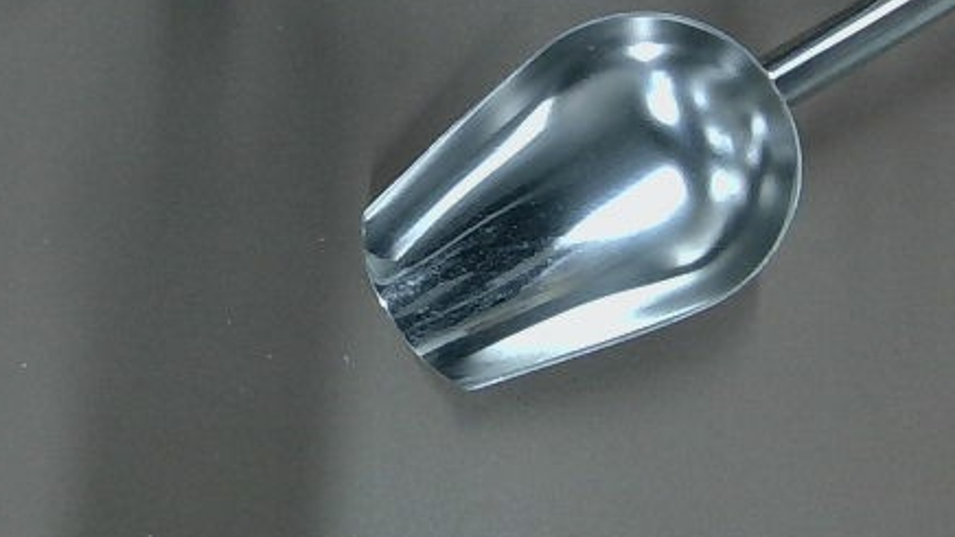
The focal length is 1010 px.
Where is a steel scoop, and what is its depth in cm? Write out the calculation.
Position in the image: (616, 189)
Edge pixels: (681, 18), (769, 254)
Span in pixels = sqrt((769 - 681)^2 + (254 - 18)^2) = 252 px
True span: about 7.8 cm
Distance = focal length * true span / span in pixels = 1010 * 7.8 / 252 = 31.3 cm
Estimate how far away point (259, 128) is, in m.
0.358
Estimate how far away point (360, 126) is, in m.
0.357
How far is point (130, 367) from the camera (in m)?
0.356
